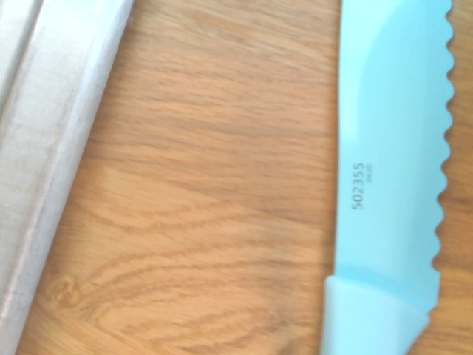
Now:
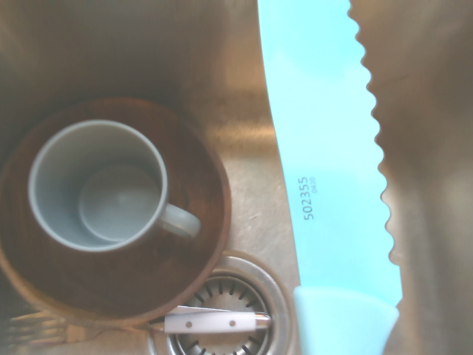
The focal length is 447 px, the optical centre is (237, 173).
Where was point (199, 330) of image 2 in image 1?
out of view
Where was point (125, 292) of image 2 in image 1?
out of view
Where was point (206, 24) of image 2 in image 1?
out of view
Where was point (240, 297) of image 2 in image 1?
out of view
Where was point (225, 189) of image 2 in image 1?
out of view
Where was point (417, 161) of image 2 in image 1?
out of view
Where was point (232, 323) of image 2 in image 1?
out of view
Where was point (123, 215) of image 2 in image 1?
out of view
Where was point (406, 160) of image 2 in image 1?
out of view
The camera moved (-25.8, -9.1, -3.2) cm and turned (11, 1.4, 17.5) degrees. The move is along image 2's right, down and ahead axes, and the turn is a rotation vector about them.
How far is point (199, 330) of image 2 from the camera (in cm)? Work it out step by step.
Match in image 1: out of view, so can't triangulate
Estimated depth: about 36.7 cm
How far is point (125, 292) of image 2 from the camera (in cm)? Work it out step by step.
Match in image 1: out of view, so can't triangulate
Estimated depth: about 36.6 cm
